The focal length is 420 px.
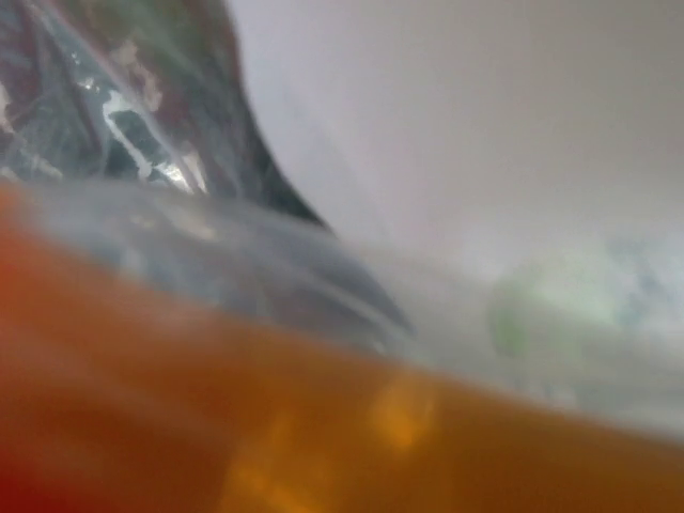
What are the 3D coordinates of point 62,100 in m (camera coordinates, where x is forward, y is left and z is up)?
(0.128, 0.088, 0.050)

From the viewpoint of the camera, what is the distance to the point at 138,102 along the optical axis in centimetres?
13.8

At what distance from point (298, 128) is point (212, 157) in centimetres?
3.6

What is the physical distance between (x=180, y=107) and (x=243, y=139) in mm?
24

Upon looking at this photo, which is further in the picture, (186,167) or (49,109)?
(186,167)

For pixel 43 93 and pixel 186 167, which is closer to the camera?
pixel 43 93

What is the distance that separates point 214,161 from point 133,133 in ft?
0.092

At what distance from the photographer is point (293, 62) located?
0.158 metres

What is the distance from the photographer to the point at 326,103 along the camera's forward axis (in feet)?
0.551

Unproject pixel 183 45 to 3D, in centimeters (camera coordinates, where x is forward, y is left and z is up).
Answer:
(13.9, 5.4, 7.3)

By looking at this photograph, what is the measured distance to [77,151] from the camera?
0.437 feet

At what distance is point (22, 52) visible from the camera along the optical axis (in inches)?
4.77

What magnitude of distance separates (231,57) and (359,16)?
5.5cm

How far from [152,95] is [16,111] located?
1.52 inches

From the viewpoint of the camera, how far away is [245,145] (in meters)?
0.158

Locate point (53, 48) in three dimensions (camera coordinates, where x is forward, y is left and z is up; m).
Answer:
(0.124, 0.087, 0.064)

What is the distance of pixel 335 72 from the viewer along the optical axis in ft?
0.545

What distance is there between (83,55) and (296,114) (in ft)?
0.236

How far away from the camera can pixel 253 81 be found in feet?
0.502

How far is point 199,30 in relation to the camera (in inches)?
5.53
